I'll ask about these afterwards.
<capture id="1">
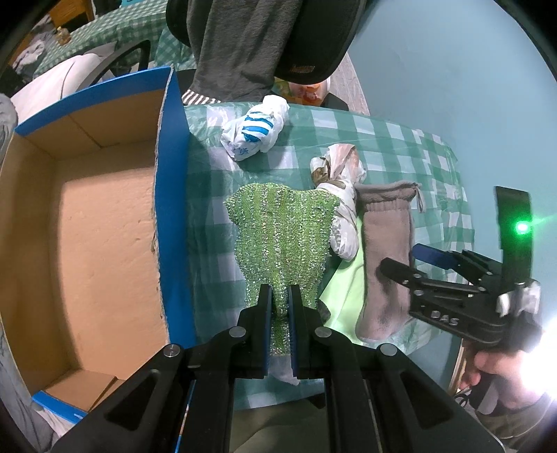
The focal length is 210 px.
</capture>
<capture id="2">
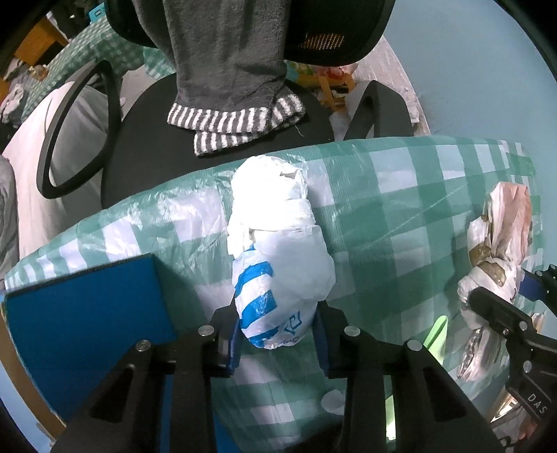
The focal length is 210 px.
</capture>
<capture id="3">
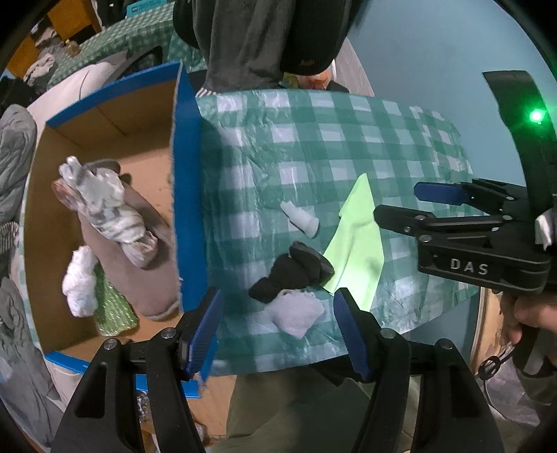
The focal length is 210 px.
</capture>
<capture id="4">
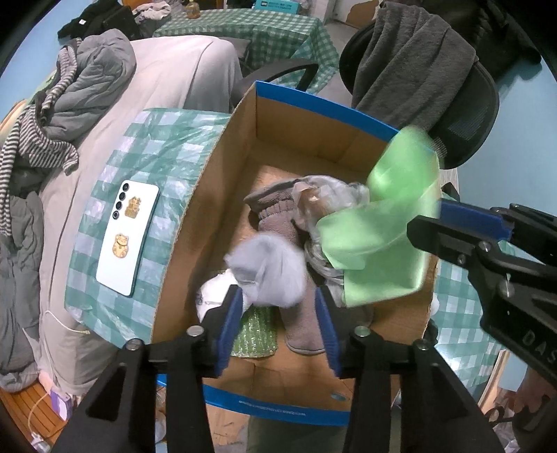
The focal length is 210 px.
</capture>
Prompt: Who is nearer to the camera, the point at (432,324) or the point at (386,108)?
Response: The point at (432,324) is closer to the camera.

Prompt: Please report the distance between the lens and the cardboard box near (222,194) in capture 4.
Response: Its depth is about 23.3cm.

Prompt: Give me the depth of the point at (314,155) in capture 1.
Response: I'd estimate 25.2cm.

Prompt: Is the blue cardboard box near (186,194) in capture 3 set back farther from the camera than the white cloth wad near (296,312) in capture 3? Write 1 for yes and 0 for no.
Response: 0

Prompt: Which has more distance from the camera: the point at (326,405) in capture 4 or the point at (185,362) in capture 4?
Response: The point at (326,405) in capture 4, it's more distant.

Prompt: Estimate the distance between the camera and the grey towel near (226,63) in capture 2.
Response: Looks like 27.4cm.

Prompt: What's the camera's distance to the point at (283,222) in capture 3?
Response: The depth is 25.5cm.

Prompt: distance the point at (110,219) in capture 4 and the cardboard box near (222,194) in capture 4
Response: ~18.9cm

